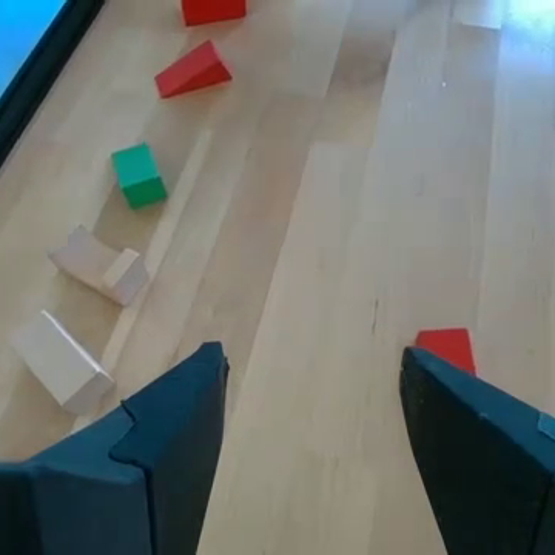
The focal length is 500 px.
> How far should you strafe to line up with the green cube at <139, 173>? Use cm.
11.0 cm to the left
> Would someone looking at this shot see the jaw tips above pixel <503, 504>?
yes
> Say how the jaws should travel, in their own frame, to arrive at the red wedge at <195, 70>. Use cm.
7.8 cm to the left, 8.2 cm up, 38.0 cm forward
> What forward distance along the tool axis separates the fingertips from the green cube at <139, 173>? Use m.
0.287 m
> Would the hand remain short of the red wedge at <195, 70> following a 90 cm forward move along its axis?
no
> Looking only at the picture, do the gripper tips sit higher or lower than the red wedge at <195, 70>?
lower
